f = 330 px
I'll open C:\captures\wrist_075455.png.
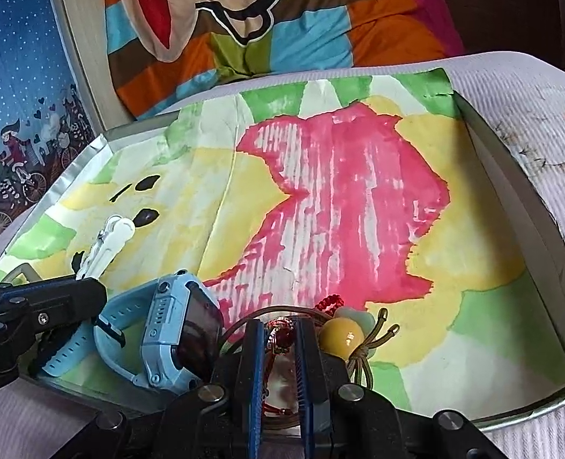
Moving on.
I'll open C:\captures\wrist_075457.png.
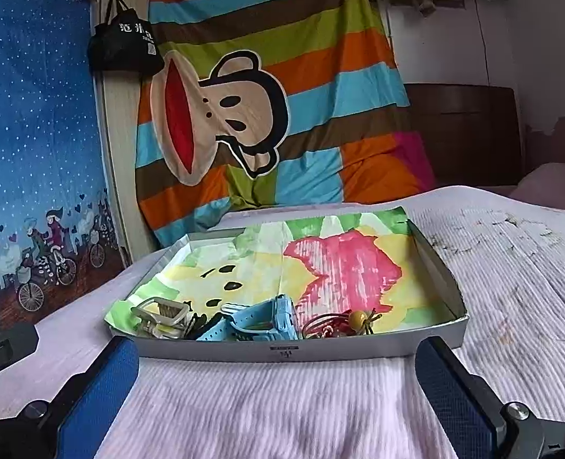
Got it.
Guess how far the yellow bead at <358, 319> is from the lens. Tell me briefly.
Somewhere near 11.4 inches.
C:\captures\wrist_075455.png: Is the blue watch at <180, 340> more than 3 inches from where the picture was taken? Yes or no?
yes
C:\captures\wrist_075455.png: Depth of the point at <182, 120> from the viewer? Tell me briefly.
Approximately 11.3 inches.
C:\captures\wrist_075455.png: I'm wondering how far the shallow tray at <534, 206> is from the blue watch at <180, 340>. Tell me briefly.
About 7.1 inches.
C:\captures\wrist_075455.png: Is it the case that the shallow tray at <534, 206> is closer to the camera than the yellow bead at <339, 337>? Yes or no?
no
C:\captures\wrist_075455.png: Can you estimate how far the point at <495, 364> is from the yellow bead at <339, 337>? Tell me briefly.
That's roughly 2.8 inches.
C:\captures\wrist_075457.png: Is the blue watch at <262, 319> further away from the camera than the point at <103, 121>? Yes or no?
no
